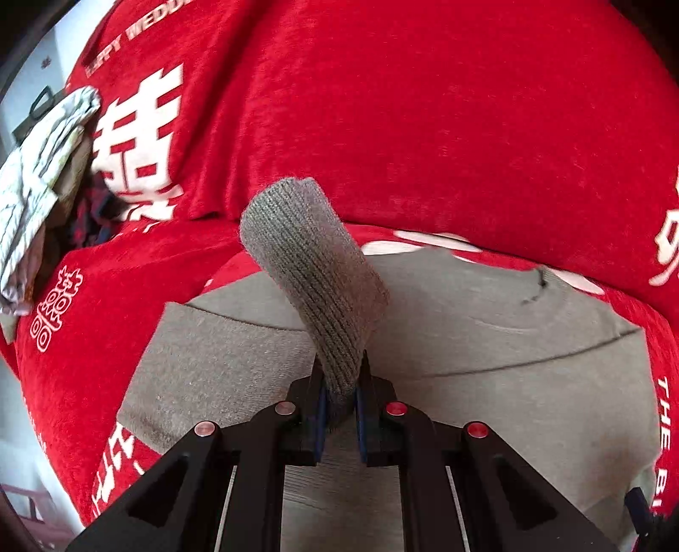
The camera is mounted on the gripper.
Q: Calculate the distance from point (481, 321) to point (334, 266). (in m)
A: ~0.163 meters
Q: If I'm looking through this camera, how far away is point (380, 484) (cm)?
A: ~12.5 centimeters
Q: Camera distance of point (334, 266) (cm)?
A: ~8.8 centimeters
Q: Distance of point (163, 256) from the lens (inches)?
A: ~11.8 inches
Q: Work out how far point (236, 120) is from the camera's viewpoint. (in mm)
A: ~244 millimeters
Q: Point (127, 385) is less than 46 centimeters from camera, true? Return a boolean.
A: true
